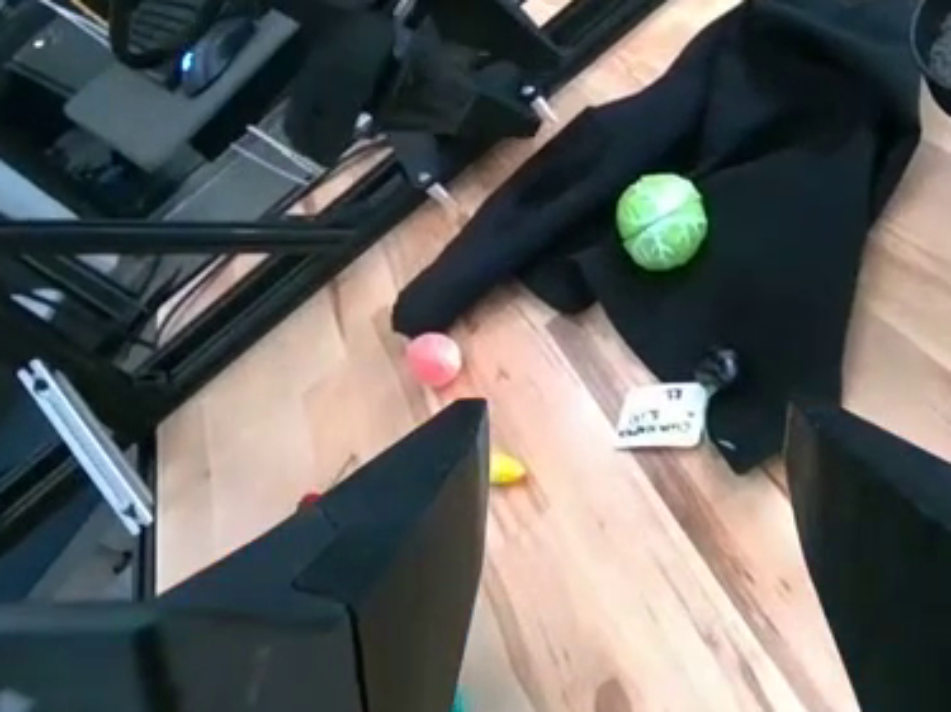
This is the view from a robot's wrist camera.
A pointer held at the pink ball at (434,356) should indicate the green ball at (660,203). Which way in the image does it aim horizontally, left or right?
right
If the green ball at (660,203) is going to bump into the pink ball at (434,356) by moving sideways, it has to move which way in the picture, right or left?
left
